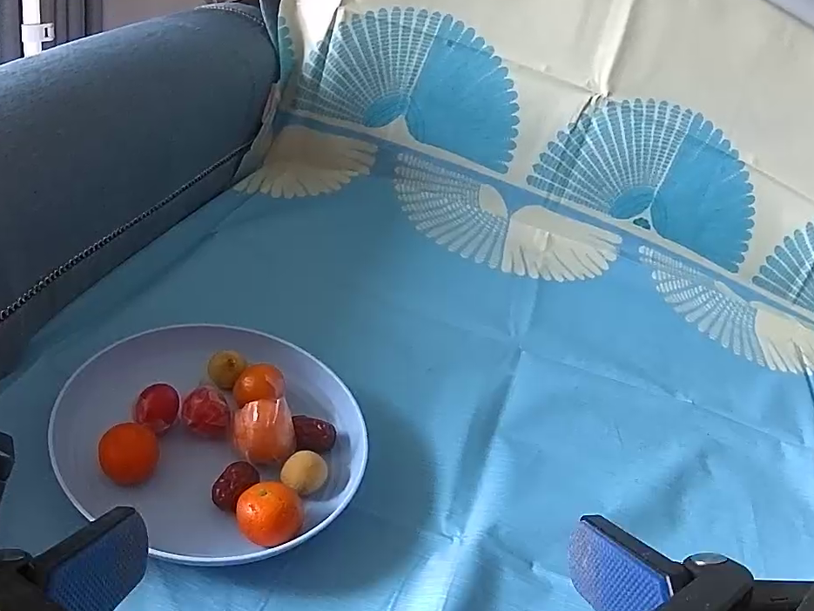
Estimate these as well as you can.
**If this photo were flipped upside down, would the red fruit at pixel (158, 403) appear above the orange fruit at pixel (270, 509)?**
no

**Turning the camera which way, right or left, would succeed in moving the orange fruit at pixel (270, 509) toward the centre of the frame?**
left

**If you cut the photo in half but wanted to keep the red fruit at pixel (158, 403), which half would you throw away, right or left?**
right

